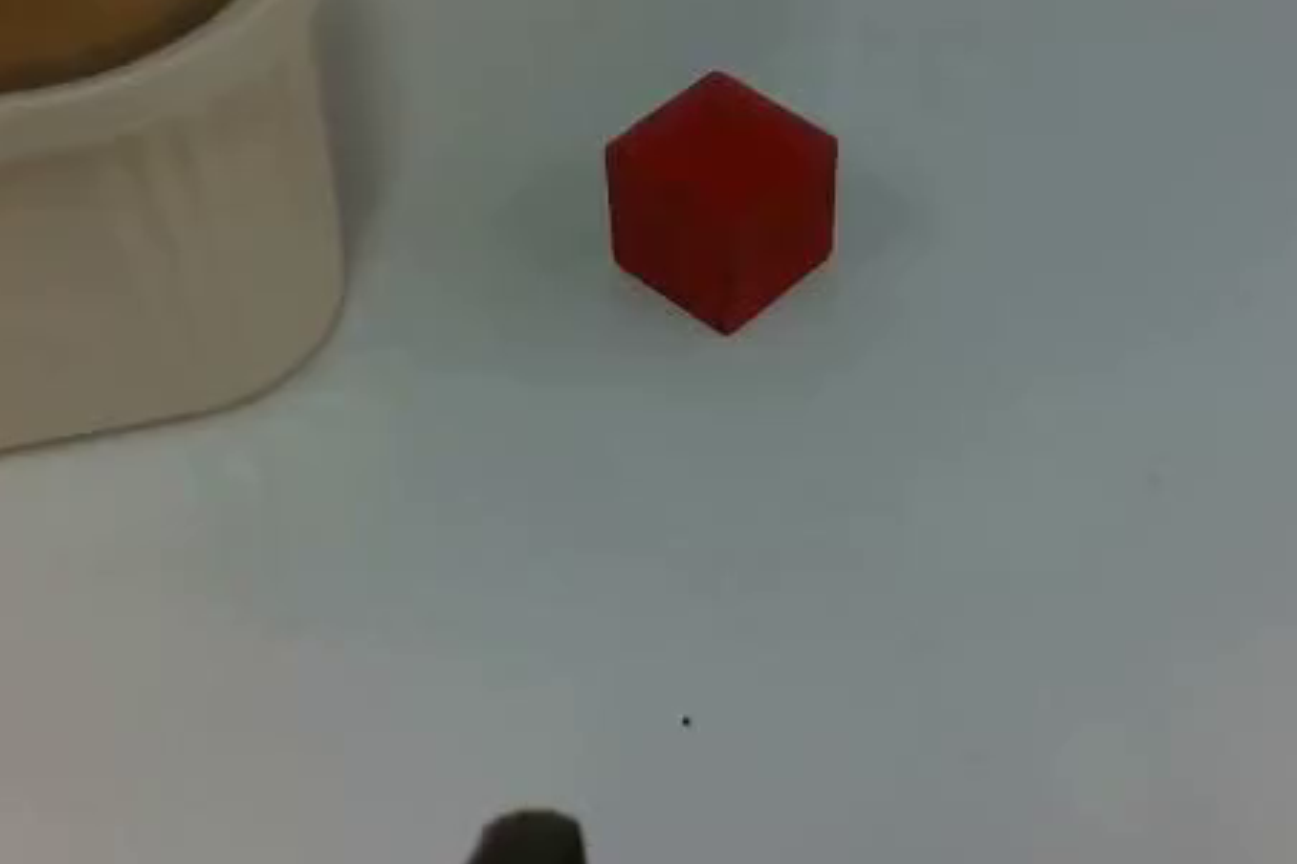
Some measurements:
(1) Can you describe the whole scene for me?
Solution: A red cube sits on a plain, pale grey-white surface, with one of its corners pointing toward the camera. Part of a cream-coloured container with something brownish-orange visible inside it is at the upper left. A dark tip, probably part of the gripper, pokes in at the bottom edge, and there is a tiny black speck on the surface.
(2) Does the small red cube block @ (721, 199) measure less than 130 millimeters from side to side? (Y/N)
Solution: Y
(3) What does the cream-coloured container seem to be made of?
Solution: Glazed ceramic, or possibly smooth plastic
(4) Depth of the small red cube block @ (721, 199) from the viewer? [mm] Tell me briefly.
Solution: Close to 496 millimeters.
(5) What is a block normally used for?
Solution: A block like this is normally used as a toy for stacking and building, or as a simple object for practising picking things up.
